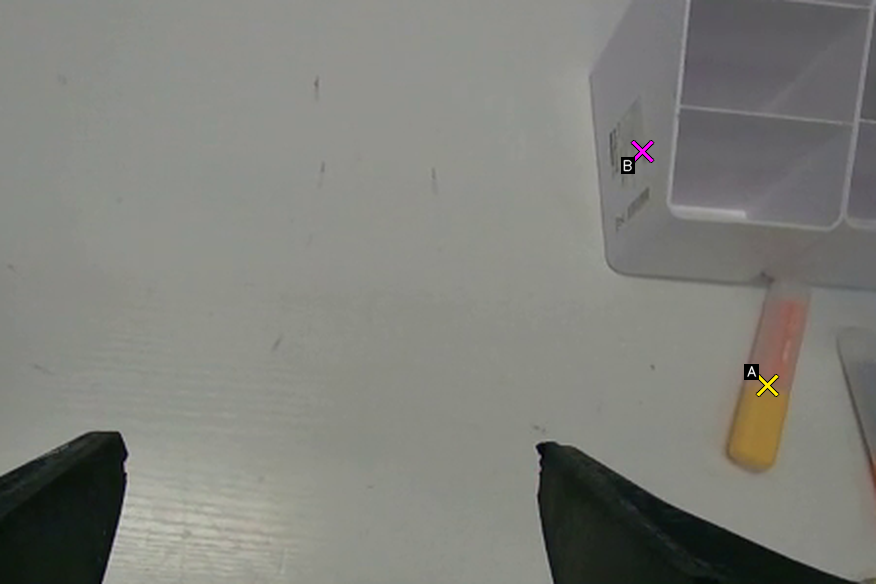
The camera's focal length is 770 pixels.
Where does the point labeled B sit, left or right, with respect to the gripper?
right
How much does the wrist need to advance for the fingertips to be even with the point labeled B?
0.256 metres
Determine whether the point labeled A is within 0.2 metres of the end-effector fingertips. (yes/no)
no
